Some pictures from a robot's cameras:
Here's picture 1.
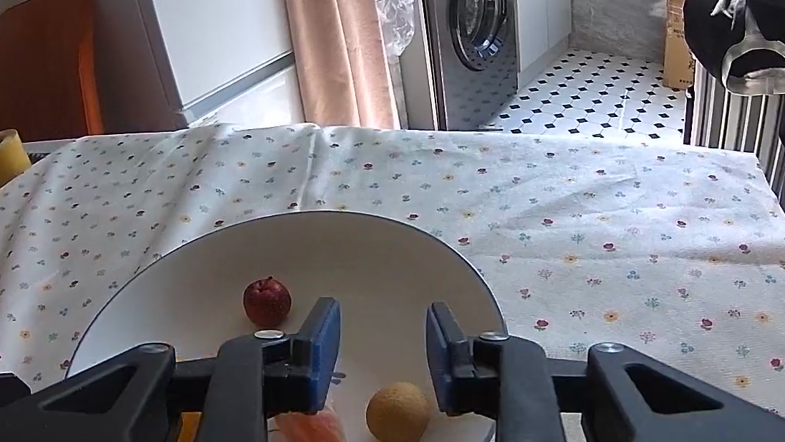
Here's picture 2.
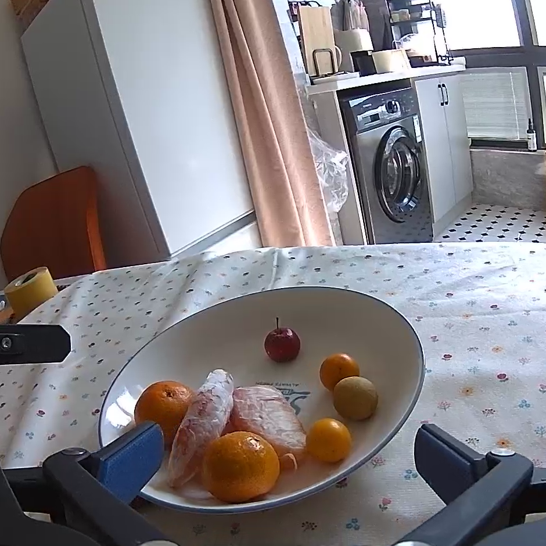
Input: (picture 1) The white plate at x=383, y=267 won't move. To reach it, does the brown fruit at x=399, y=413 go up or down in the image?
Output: up
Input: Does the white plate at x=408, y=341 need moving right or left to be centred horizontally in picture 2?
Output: left
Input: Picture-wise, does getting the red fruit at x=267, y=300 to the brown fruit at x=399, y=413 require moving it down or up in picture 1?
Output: down
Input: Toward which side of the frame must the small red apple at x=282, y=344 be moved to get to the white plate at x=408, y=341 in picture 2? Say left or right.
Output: right
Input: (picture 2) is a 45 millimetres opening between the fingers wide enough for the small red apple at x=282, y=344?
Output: yes
